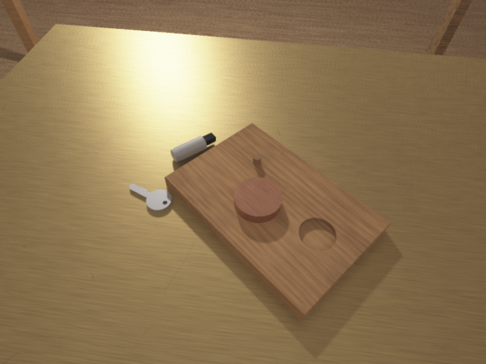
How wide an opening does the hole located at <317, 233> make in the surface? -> 29 millimeters
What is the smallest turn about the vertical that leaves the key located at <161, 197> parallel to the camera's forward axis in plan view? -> 53°
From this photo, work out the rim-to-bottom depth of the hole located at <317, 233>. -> 5 millimeters
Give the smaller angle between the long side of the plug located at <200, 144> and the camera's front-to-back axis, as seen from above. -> 53°
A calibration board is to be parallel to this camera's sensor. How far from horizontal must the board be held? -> 39°
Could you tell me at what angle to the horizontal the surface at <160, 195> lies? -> 0°
